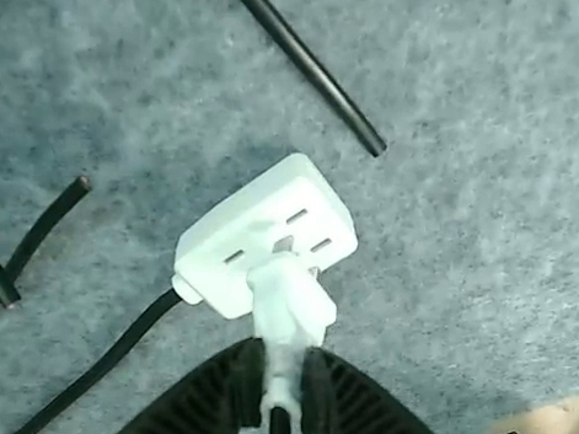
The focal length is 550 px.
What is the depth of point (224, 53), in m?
0.144
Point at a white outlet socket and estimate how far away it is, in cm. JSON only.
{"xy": [288, 210], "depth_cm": 14.8}
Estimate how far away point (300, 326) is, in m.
0.141
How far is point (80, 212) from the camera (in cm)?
16.4
